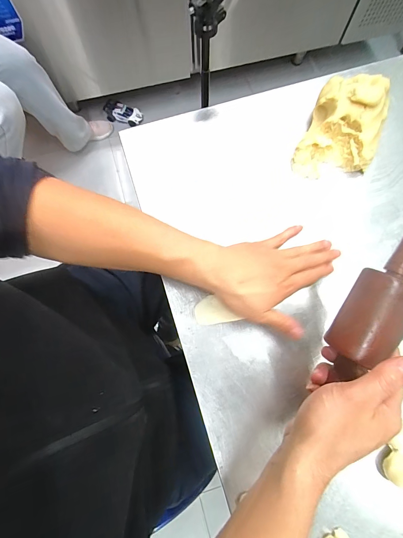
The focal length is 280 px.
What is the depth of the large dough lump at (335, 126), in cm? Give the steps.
Opposite edges: (363, 73), (317, 178)
Physical size ≈ 17.5 cm
Size in pixels = √((363 - 317)² + (178 - 73)²) = 115 px
Distance = focal length · physical size / size in pixels = 280 · 17.5 / 115 = 42.6 cm
